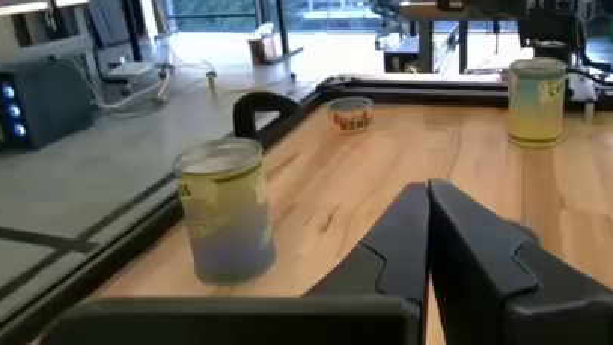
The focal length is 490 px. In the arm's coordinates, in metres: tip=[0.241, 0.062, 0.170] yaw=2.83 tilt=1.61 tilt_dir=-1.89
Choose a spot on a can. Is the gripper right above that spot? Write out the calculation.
Can: pixel (219, 170)
Where the gripper would land: below the image
Gap right in the image ≈ -0.133 m
Gap up in the image ≈ 0.230 m
Image right, in the arm's axes = (cos(yaw), sin(yaw)) = (cos(2.83), sin(2.83)) = (-0.952, 0.307)
Image up, in the arm's axes = (-sin(yaw), cos(yaw)) = (-0.307, -0.952)
Move = gap right × image right + gap up × image up = -0.133 × (-0.952, 0.307) + 0.230 × (-0.307, -0.952) = (0.056, -0.260) m
New position = tip + move = (0.241, 0.062) + (0.056, -0.260) = (0.297, -0.198) m
Distance to move = √(0.056² + (-0.260)²) = 0.266 m
Lined up (within 0.02 m)? 0.266 ≥ 0.02, so no
